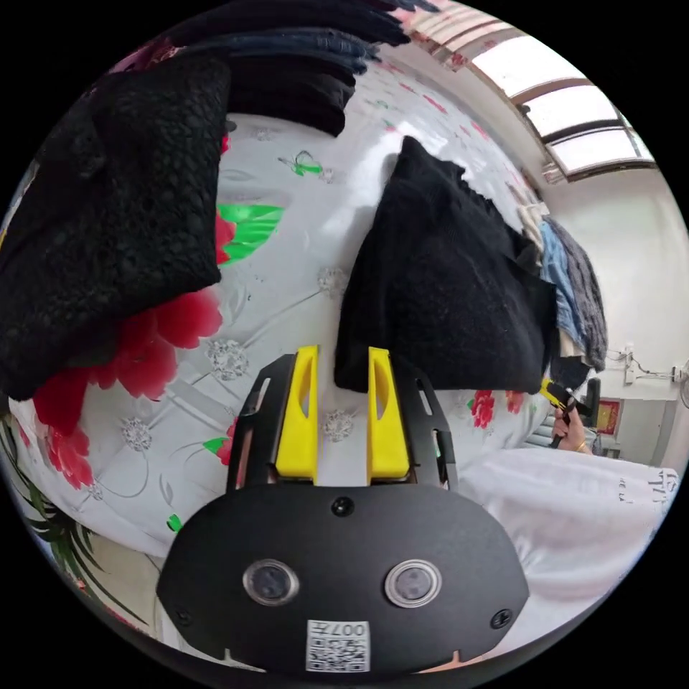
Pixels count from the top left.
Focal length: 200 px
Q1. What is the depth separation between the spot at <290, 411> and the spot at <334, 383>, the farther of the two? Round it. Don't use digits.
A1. Four inches

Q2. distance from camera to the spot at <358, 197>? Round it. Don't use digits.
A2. Eight inches

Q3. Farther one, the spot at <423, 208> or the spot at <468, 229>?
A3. The spot at <468, 229>

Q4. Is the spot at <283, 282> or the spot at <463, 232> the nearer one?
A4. The spot at <283, 282>

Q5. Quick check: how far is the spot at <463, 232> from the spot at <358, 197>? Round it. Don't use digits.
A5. Six inches

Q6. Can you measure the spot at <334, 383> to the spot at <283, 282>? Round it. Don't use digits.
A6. Four inches

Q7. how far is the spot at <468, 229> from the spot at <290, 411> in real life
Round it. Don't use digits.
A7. Thirteen inches

